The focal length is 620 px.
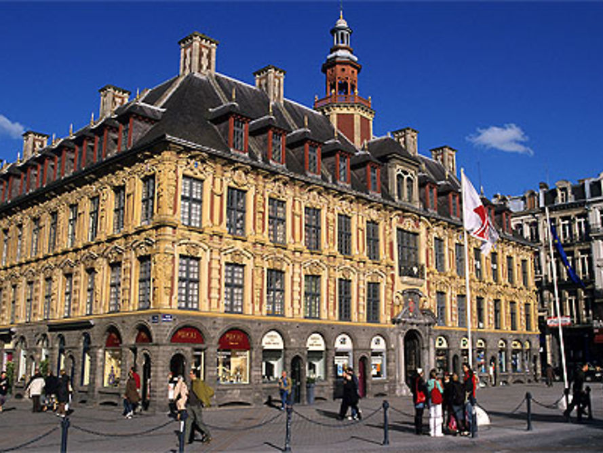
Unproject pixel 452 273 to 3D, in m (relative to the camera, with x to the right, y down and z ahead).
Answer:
(10.24, 3.17, 41.96)

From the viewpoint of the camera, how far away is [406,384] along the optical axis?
123ft

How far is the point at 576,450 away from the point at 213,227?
17648 millimetres

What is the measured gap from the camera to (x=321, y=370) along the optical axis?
3230cm

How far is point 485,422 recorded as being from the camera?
19405 millimetres

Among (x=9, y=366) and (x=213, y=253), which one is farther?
(x=9, y=366)

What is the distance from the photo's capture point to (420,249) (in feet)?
131

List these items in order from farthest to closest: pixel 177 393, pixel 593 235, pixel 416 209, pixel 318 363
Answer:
1. pixel 593 235
2. pixel 416 209
3. pixel 318 363
4. pixel 177 393

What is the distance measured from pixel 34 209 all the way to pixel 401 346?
22.9 metres

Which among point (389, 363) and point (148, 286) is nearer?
point (148, 286)

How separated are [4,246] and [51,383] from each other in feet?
56.3

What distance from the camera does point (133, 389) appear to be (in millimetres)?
23564

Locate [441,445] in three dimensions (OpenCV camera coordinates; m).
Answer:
(3.61, 5.64, 15.94)

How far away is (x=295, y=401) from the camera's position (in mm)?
30525

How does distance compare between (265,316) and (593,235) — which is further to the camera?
(593,235)

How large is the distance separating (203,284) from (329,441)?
11.9m

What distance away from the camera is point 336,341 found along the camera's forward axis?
3297 centimetres

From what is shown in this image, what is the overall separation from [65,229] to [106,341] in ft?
25.6

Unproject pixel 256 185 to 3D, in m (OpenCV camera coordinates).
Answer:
(-2.20, -2.01, 30.21)

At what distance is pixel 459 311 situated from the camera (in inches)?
1687

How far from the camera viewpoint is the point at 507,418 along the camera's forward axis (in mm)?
22563

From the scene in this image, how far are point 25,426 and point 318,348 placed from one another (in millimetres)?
14991

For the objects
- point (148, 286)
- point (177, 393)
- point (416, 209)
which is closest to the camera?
point (177, 393)
